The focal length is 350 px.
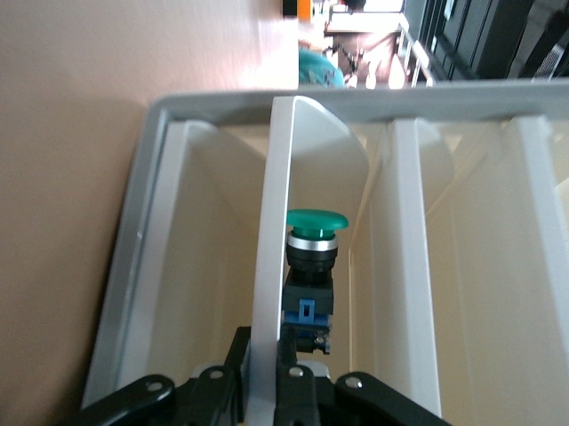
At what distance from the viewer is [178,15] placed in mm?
253

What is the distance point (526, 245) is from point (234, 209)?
0.730 ft

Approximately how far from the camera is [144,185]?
7.74 inches

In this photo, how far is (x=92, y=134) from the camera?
0.537ft

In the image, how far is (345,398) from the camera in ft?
0.343

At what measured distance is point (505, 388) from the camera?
186 mm

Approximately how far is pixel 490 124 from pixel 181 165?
0.189 m

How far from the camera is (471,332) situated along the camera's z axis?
222mm

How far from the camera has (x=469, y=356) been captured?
0.221 m

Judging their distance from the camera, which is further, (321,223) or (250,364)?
(321,223)

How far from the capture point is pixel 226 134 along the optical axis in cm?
22.1

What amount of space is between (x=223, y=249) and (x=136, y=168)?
0.113m

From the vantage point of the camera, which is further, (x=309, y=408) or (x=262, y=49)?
(x=262, y=49)

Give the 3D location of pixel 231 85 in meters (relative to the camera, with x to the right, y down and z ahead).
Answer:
(-0.066, -0.155, 0.405)

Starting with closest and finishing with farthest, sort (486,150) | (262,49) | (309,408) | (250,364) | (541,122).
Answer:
1. (309,408)
2. (250,364)
3. (541,122)
4. (486,150)
5. (262,49)

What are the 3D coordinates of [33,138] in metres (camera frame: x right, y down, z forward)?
(-0.096, -0.030, 0.129)

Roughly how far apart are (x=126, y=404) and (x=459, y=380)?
21.9 cm

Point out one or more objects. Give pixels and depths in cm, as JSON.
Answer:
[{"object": "smooth drawer", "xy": [268, 294], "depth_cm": 15.1}]
